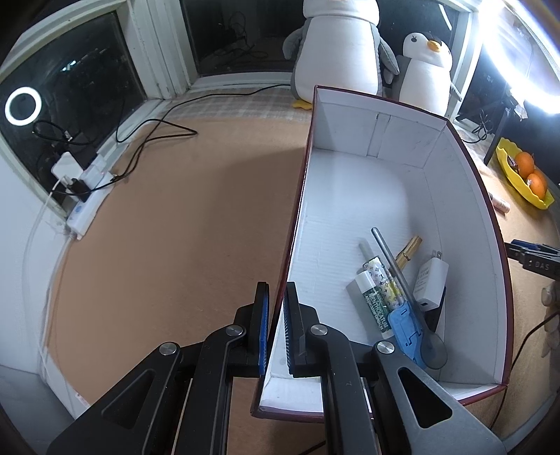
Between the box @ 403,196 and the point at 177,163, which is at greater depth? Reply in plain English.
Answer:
Of the box @ 403,196 and the point at 177,163, the more distant from the viewpoint is the point at 177,163.
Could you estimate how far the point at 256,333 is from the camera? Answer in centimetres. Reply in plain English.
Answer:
From the viewpoint of this photo, the point at 256,333 is 7.8 centimetres away.
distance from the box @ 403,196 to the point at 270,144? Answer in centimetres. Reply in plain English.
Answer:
distance from the box @ 403,196 to the point at 270,144 is roughly 20.7 centimetres
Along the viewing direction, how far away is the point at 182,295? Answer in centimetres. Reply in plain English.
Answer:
The camera is separated from the point at 182,295 by 20.8 centimetres.
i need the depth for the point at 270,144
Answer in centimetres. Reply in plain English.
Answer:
The camera is separated from the point at 270,144 by 31.0 centimetres.
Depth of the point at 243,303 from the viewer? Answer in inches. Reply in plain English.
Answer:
The camera is separated from the point at 243,303 by 7.9 inches.
